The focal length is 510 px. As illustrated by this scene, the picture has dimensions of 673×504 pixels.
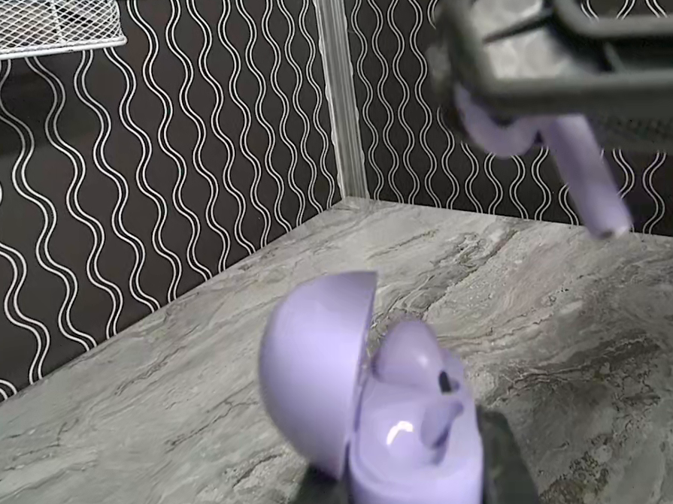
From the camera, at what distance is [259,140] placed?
0.829 metres

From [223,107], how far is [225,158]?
7.1 centimetres

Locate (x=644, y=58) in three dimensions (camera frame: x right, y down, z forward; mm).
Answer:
(36, -21, 52)

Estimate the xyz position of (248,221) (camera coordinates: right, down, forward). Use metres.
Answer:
(-0.133, -0.052, 0.837)

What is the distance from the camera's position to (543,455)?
386mm

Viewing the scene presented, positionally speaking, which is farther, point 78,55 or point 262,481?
point 78,55

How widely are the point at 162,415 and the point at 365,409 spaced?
47.8 centimetres

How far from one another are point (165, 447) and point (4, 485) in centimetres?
11.9

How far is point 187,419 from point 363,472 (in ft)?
1.533

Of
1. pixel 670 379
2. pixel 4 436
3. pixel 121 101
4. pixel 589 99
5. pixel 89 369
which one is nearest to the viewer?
pixel 589 99

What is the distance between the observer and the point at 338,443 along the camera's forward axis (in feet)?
0.241

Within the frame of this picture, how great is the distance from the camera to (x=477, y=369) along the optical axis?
0.481m

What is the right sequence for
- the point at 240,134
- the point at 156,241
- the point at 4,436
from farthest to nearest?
the point at 240,134, the point at 156,241, the point at 4,436

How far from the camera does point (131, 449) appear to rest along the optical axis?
1.609 ft

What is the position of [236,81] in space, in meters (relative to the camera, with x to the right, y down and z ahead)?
(-0.149, -0.247, 0.778)

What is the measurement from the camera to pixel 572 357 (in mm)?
465

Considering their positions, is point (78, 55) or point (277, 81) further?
point (277, 81)

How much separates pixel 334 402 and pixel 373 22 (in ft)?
2.842

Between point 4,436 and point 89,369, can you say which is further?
point 89,369

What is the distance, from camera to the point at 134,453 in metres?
0.485

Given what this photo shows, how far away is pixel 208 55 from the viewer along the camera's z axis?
735mm

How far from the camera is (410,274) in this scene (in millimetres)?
656

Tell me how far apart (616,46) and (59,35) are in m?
0.520
